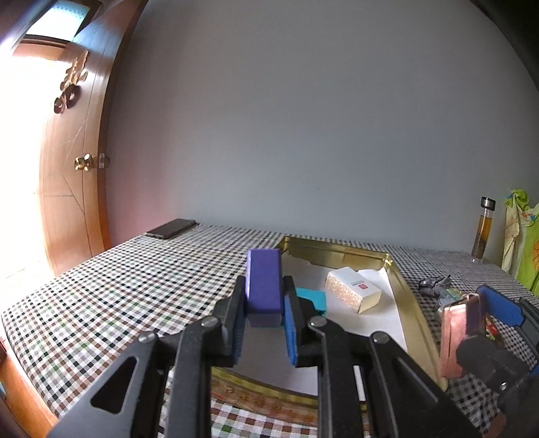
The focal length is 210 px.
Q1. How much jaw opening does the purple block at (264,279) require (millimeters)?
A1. Roughly 18 millimeters

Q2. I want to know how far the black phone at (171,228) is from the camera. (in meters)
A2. Roughly 0.503 meters

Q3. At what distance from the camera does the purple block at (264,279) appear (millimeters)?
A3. Roughly 104 millimeters

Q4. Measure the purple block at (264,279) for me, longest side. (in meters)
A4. Roughly 0.043 meters

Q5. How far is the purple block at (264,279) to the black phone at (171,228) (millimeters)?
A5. Roughly 468 millimeters

